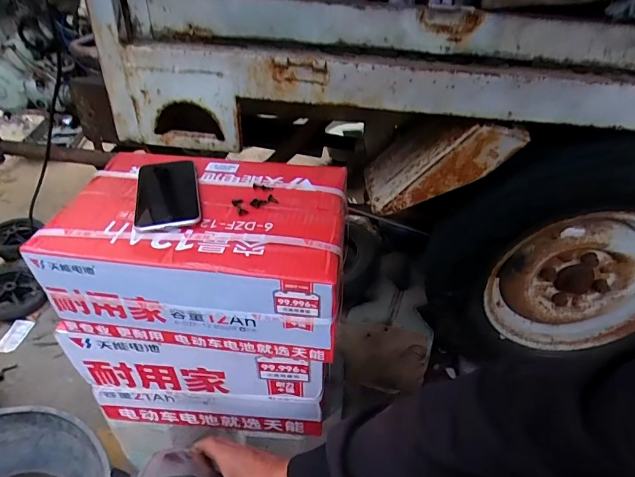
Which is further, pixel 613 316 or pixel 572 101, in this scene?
pixel 613 316

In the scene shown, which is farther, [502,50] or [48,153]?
[48,153]

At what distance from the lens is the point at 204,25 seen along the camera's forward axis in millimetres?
598

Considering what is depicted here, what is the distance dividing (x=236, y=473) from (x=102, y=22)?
60.2 centimetres

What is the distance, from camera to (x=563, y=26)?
0.561 meters

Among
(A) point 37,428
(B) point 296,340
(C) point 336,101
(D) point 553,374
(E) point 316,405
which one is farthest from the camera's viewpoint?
(D) point 553,374

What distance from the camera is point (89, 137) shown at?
107.0 centimetres

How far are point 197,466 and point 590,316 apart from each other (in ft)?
2.472

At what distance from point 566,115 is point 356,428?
49.4 centimetres

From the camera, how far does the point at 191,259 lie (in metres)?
0.385

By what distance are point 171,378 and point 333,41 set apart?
1.673ft

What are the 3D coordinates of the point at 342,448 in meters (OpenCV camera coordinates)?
(0.026, 0.213, 0.414)

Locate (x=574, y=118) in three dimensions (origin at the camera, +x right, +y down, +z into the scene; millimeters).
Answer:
(355, -166, 564)

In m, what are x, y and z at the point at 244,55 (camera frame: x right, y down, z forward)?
(-0.100, -0.252, 0.562)

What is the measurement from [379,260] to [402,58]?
0.624 m

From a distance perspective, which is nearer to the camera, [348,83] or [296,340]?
[296,340]

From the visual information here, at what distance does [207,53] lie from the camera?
572 mm

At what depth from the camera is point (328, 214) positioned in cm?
43.7

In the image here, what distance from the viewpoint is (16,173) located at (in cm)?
152.2

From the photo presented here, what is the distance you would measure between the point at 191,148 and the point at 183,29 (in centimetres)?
17.2

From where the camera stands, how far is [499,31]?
1.797 ft

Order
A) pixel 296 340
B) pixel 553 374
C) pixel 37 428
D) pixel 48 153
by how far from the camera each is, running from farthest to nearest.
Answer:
1. pixel 48 153
2. pixel 553 374
3. pixel 37 428
4. pixel 296 340

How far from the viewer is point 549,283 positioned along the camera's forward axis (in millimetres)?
762
